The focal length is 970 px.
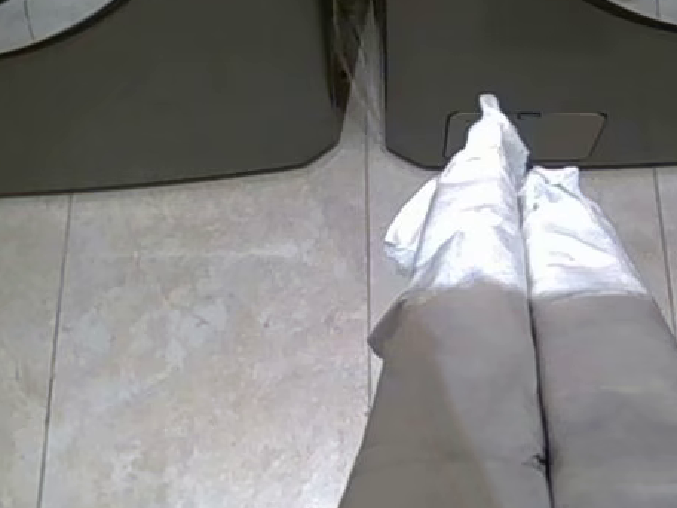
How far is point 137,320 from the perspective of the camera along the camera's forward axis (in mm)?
1095

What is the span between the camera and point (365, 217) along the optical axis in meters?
1.121

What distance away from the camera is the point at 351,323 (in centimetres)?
107.6

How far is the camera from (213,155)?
1.076 meters

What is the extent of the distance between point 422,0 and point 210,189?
40.9 centimetres

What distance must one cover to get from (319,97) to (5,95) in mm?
302

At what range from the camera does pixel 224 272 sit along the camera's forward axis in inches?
43.65

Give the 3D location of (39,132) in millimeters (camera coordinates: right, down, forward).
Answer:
(-297, -122, 1001)

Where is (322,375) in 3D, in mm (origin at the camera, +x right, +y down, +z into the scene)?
(-15, 130, 1061)

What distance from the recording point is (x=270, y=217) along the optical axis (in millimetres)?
1129

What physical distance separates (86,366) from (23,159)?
23.0cm

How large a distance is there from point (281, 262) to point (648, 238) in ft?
1.376

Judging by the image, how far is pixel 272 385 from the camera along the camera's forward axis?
106.1 centimetres

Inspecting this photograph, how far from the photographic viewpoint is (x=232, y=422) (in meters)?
1.051

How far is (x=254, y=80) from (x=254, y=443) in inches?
14.92

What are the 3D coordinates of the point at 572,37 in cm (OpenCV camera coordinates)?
(20.9, -19.4, 85.3)

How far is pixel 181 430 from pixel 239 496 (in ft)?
0.311

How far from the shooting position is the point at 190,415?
105.6 centimetres
